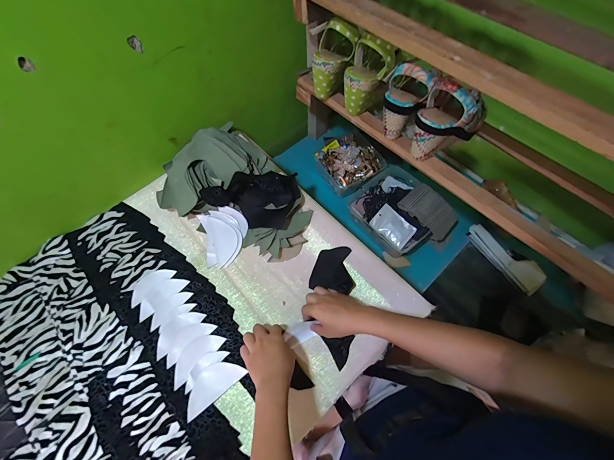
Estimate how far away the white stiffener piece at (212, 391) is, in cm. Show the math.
Edge pixels: (187, 420), (246, 369)
Actual size ≈ 13.0 cm
Size in the image = √((246 - 187)² + (420 - 369)²) = 78 px
Focal length ≈ 290 px
Distance = focal length × actual size / size in the image = 290 × 13.0 / 78 = 48.3 cm
